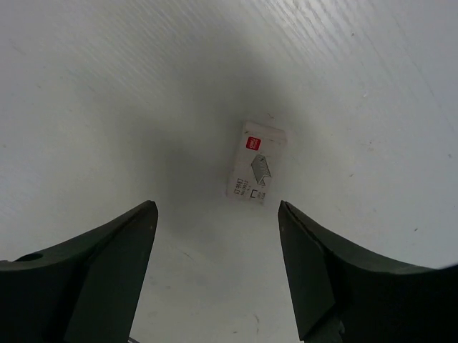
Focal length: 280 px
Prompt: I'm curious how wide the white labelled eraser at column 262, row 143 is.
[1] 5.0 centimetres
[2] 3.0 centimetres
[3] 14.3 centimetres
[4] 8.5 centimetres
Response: [2] 3.0 centimetres

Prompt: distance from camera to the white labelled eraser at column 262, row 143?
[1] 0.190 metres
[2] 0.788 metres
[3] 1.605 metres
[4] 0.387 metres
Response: [1] 0.190 metres

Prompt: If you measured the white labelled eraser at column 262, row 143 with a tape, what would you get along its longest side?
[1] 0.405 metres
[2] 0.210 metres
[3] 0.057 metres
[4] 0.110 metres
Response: [3] 0.057 metres

